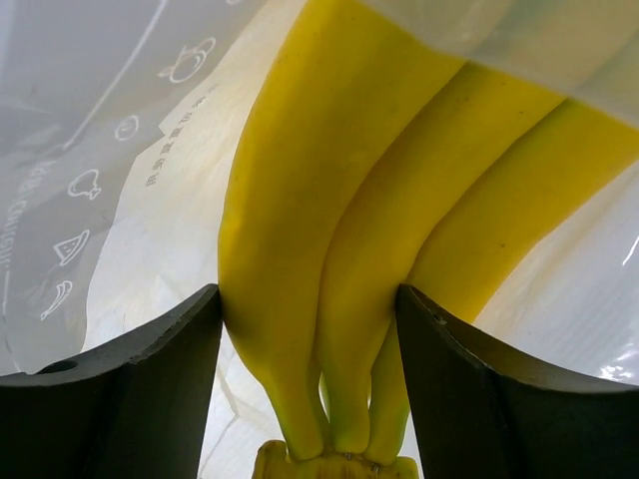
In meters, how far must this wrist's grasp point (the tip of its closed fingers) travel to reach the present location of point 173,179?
0.12

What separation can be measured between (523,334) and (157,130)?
22.3 centimetres

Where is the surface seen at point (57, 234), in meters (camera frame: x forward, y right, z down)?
(0.253, -0.171, -0.006)

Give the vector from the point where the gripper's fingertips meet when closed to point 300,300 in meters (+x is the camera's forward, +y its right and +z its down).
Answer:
(-0.025, -0.002, -0.002)

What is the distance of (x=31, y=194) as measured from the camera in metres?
0.25

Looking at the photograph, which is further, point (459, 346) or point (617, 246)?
point (617, 246)

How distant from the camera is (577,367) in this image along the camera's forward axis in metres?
0.19

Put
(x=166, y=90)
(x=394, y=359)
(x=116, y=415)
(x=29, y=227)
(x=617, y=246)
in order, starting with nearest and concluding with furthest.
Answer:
(x=116, y=415) → (x=394, y=359) → (x=617, y=246) → (x=166, y=90) → (x=29, y=227)

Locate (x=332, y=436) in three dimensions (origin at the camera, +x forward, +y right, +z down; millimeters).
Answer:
(143, 5, 71)

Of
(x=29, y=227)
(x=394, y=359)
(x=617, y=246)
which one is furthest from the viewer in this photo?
(x=29, y=227)

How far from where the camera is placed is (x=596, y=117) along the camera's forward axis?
116mm

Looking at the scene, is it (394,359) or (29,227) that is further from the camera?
(29,227)

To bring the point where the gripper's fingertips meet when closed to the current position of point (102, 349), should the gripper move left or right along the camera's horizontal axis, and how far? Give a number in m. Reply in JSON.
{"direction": "left", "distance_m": 0.045}

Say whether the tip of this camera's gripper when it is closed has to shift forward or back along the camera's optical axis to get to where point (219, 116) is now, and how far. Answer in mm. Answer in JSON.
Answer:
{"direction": "forward", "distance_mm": 58}

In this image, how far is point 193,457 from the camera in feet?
0.36

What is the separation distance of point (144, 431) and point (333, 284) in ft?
0.22

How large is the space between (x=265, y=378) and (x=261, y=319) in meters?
0.02

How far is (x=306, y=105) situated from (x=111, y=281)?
0.680 ft

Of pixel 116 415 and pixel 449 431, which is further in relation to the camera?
pixel 449 431

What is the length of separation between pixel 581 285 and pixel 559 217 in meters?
0.07

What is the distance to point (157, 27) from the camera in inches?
8.02

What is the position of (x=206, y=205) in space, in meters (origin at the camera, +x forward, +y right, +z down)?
(0.221, -0.064, -0.021)

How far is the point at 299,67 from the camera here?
0.10m

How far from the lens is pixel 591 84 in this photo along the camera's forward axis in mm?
114

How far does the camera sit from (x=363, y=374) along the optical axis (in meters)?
0.14

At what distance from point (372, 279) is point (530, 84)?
0.241 ft

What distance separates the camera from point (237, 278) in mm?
123
